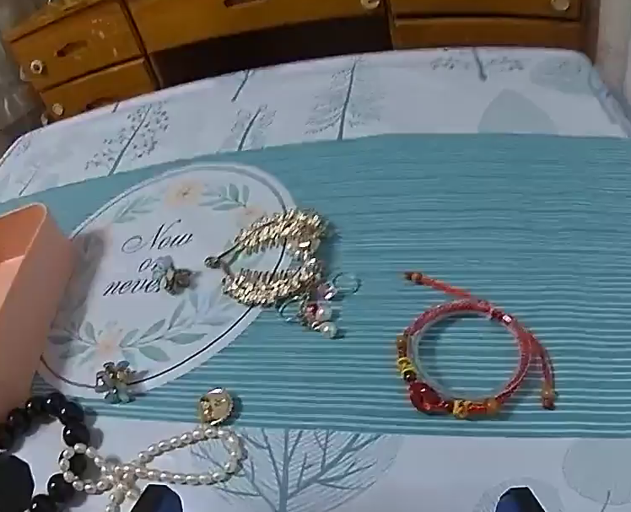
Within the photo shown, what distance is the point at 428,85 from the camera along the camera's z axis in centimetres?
42.1

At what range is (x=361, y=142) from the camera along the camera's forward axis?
37.6 centimetres

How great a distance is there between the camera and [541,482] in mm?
182

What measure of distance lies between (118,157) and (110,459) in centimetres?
30.9

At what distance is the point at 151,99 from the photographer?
21.23 inches

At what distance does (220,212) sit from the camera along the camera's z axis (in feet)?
1.163

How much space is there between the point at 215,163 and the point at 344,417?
0.817 ft

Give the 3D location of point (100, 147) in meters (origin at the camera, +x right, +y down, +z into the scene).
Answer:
(-0.216, -0.119, 0.490)

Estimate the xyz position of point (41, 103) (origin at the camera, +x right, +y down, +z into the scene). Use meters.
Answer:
(-0.722, -0.443, 1.210)

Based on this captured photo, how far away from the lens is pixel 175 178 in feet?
1.320

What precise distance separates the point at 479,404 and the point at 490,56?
362 mm

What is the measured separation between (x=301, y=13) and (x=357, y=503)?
886 millimetres

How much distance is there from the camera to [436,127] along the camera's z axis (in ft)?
1.219

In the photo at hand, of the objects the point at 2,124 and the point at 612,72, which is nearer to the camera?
the point at 612,72

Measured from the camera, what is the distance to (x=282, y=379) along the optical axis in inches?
9.74

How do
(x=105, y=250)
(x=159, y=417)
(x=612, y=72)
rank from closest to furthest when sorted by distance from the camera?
(x=159, y=417) < (x=105, y=250) < (x=612, y=72)

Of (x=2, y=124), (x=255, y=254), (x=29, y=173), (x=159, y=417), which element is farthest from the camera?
(x=2, y=124)

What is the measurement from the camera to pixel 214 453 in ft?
0.743

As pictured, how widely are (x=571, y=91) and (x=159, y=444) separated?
1.315 ft

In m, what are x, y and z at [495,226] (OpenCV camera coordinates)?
(0.104, -0.020, 0.289)

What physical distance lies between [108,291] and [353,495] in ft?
0.711

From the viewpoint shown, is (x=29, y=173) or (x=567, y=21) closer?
(x=29, y=173)

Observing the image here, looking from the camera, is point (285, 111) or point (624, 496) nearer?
point (624, 496)
